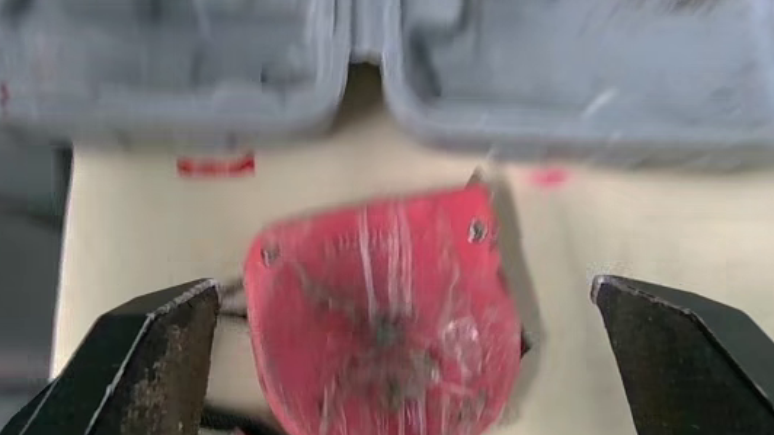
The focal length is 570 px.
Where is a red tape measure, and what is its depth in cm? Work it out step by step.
Pixel: (383, 326)
Opposite edges: (254, 361), (516, 305)
Span in the image = sqrt((516 - 254)**2 + (361 - 305)**2) = 268 px
Actual span ~ 5.9 cm
Distance from the camera = focal length * actual span / span in the image = 570 * 5.9 / 268 = 12.5 cm
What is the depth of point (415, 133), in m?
0.137
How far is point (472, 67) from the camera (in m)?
0.149
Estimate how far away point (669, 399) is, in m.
0.077
